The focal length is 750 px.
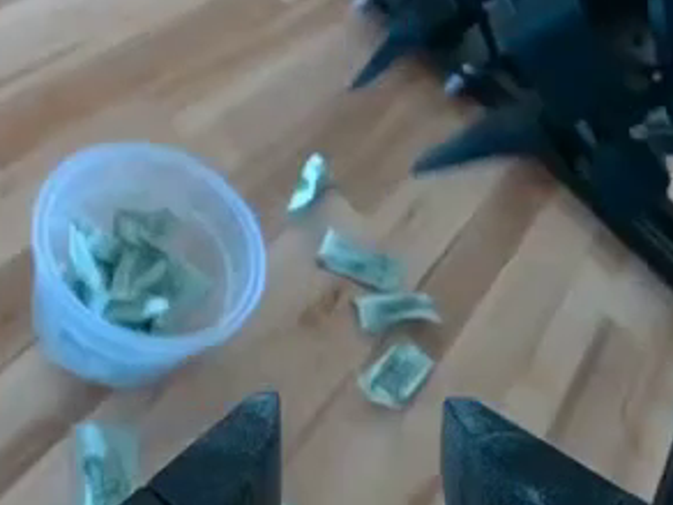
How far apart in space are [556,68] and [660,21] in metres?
0.04

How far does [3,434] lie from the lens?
1.110 feet

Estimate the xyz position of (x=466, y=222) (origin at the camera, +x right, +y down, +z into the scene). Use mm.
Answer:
(99, -22, 579)

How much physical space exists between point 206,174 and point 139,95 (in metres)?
0.15

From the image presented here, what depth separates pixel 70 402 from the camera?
0.36 meters

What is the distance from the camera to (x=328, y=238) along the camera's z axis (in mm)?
496

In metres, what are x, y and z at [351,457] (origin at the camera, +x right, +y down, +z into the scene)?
(0.008, 0.118, 0.424)

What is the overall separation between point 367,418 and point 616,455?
8.11 inches

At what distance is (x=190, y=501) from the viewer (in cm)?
6.9

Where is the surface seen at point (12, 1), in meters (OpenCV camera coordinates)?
(-0.205, -0.158, 0.473)

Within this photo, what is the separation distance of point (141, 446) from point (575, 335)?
1.147 ft

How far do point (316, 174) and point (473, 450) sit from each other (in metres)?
0.43

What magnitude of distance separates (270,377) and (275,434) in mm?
340

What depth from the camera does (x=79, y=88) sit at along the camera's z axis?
46.3cm

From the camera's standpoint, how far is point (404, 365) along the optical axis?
472 millimetres

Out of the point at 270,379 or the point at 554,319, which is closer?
the point at 270,379

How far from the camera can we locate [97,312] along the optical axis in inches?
12.97

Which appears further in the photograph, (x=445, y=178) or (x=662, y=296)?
(x=662, y=296)

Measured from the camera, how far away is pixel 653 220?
692 millimetres

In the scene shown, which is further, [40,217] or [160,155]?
[160,155]

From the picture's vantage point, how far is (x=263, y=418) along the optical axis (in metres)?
0.09

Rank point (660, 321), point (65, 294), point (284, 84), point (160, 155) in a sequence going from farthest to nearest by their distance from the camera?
point (660, 321)
point (284, 84)
point (160, 155)
point (65, 294)

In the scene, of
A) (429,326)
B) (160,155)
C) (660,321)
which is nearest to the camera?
(160,155)
